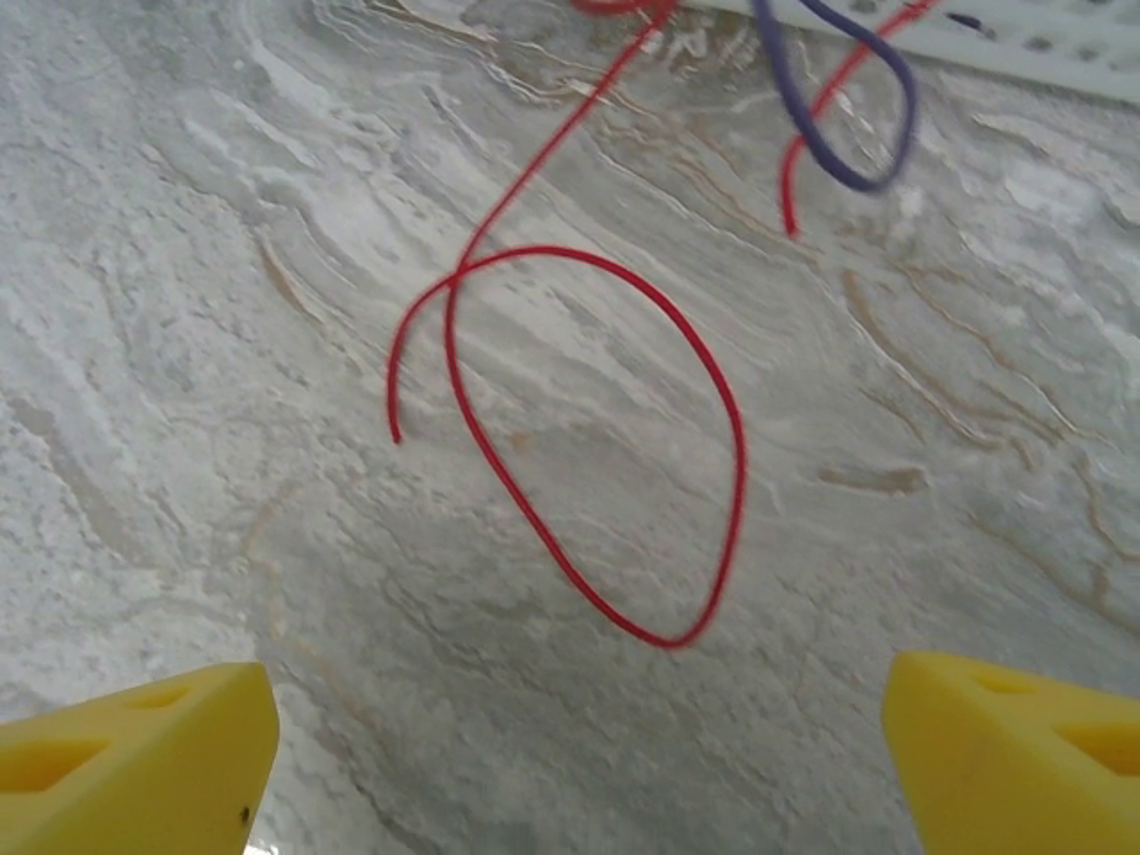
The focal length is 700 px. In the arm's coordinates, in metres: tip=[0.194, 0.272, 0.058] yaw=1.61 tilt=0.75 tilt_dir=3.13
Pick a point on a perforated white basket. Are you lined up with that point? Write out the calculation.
Perforated white basket: at (1078, 45)
Where the gripper would land, going straight down: (569, 677)
Offset right in the picture ≈ 0.134 m
Offset up in the picture ≈ 0.151 m
Picture right, in the arm's axes = (cos(yaw), sin(yaw)) = (cos(1.61), sin(1.61)) = (-0.039, 0.999)
Picture up, in the arm's axes = (-sin(yaw), cos(yaw)) = (-0.999, -0.039)
Move = offset right × picture right + offset up × picture up = 0.134 × (-0.039, 0.999) + 0.151 × (-0.999, -0.039) = (-0.156, 0.128) m
Goal = tip + move = (0.194, 0.272) + (-0.156, 0.128) = (0.038, 0.400) m
Distance to move = √((-0.156)² + 0.128²) = 0.202 m
Lined up (within 0.02 m)? 0.202 ≥ 0.02, so no
